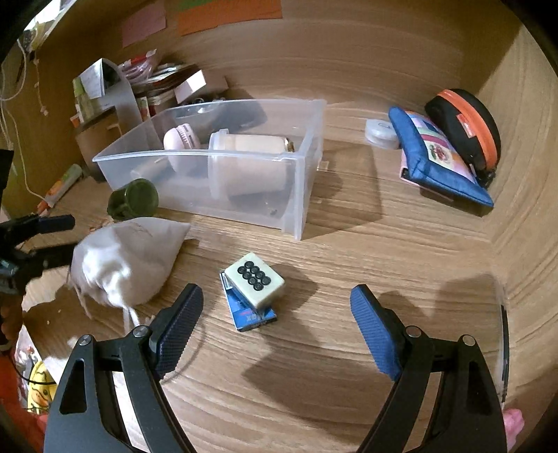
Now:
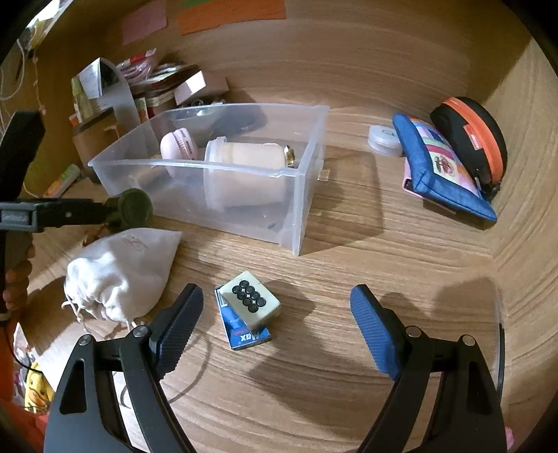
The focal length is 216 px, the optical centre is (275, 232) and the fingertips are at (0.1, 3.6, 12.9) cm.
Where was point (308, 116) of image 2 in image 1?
[305, 111]
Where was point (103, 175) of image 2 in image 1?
[106, 170]
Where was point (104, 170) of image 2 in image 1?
[108, 165]
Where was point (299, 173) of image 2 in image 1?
[300, 156]
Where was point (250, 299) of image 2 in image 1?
[255, 279]
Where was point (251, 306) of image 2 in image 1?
[256, 285]
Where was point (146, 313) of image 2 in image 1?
[149, 300]
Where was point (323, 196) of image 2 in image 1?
[322, 185]
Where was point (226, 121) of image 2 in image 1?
[227, 118]
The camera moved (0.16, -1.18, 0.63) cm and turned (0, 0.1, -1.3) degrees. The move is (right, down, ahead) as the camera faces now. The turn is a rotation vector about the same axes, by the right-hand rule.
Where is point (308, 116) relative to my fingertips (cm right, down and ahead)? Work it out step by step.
Match in image 1: (305, 111)
Lens distortion: too large to triangulate
Estimated depth ≈ 23.4 cm
Right of the camera ≈ 3.9 cm
Down from the camera ≈ -14.1 cm
Offset = (right, down, depth) − fingertips = (3.9, -14.1, 23.4) − (0.1, 3.6, 12.9) = (3.8, -17.7, 10.5) cm
Would closing now pinch that exact spot? no
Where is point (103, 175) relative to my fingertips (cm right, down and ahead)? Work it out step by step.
Match in image 1: (106, 170)
Lens distortion: too large to triangulate
Estimated depth ≈ 18.3 cm
Right of the camera ≈ -20.0 cm
Down from the camera ≈ -6.6 cm
Offset = (right, down, depth) − fingertips = (-20.0, -6.6, 18.3) − (0.1, 3.6, 12.9) = (-20.1, -10.2, 5.4) cm
Would closing now pinch that exact spot? no
